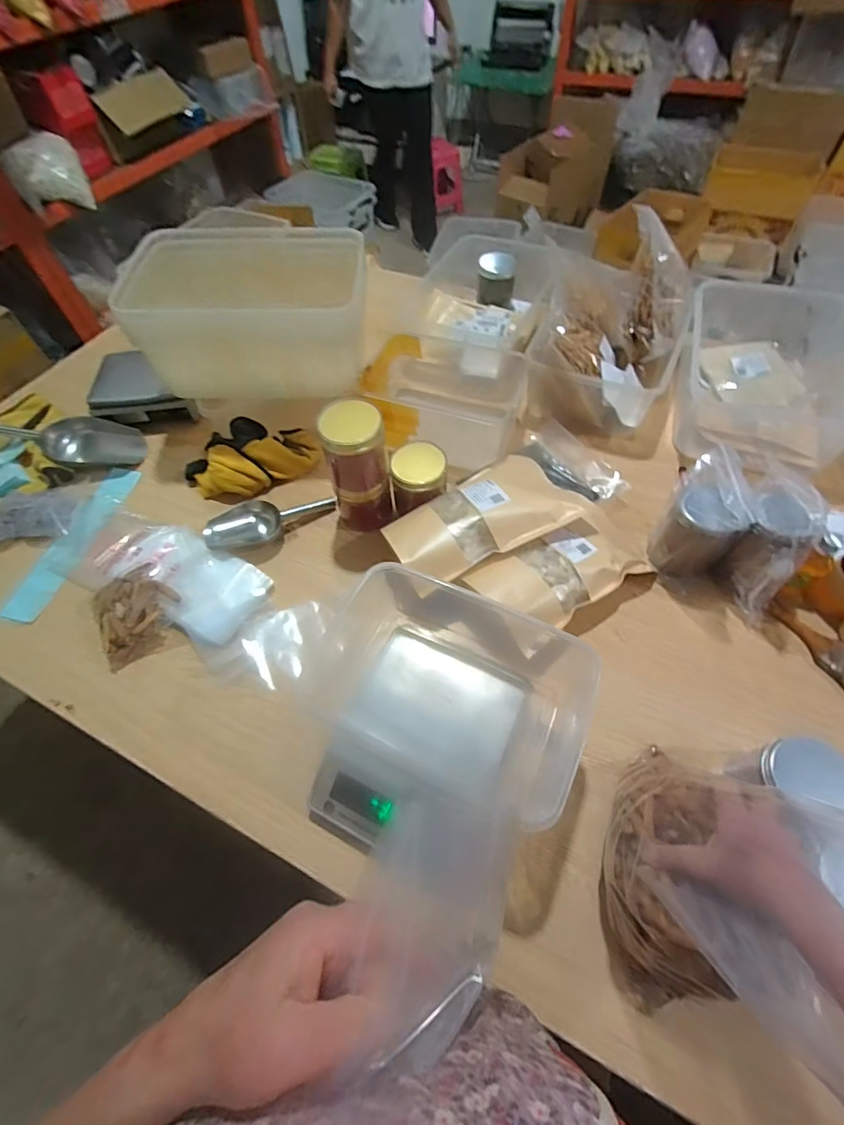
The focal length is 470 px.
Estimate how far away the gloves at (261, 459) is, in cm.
85.2
